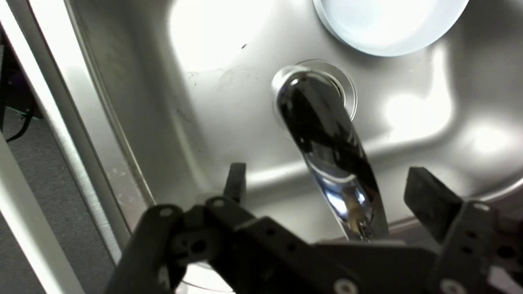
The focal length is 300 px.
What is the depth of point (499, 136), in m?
0.357
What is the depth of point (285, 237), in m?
0.089
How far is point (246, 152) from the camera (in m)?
0.422
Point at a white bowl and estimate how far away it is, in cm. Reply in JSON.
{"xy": [389, 27], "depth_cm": 38.8}
